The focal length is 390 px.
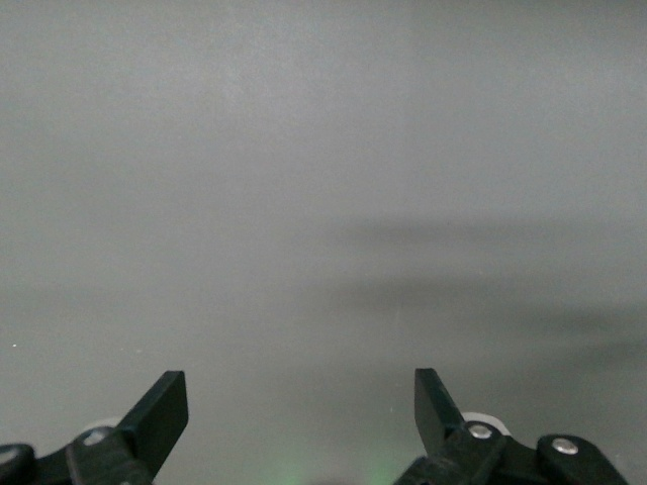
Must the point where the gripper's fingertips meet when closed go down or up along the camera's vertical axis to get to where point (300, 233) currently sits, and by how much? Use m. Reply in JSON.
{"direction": "up", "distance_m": 0.079}

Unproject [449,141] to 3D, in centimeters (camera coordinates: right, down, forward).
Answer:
(15.2, -13.0, 48.3)

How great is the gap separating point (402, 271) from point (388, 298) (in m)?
0.044

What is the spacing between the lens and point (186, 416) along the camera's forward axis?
152 millimetres

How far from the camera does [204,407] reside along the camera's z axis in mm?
605

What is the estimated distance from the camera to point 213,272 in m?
0.541

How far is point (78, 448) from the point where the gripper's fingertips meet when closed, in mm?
84

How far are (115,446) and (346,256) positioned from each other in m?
0.437

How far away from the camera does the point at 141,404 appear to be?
0.123 m

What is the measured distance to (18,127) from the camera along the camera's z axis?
1.616 ft

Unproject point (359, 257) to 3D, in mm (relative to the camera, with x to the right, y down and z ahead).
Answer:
(44, 14, 529)

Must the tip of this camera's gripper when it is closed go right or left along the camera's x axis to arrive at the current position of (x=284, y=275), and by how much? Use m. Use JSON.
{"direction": "left", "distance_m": 0.047}

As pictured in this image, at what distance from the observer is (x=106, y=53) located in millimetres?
466

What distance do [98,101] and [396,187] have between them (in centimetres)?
38.7

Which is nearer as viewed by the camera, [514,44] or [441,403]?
[441,403]

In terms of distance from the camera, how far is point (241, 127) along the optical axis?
486mm

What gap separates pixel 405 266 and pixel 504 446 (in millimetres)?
433

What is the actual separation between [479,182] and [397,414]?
14.31 inches

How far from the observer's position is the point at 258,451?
2.052 feet

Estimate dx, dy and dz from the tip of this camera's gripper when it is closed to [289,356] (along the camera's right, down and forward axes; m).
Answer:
(-0.044, 0.098, 0.410)

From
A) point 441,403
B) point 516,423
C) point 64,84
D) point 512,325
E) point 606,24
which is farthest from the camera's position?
point 516,423

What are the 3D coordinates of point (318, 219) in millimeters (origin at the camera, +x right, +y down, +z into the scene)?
(-10, -36, 516)

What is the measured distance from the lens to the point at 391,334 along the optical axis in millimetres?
559

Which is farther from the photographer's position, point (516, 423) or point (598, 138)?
point (516, 423)

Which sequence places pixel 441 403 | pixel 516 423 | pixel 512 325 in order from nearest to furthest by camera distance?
pixel 441 403
pixel 512 325
pixel 516 423

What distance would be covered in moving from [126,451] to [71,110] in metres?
0.519

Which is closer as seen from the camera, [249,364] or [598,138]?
[598,138]
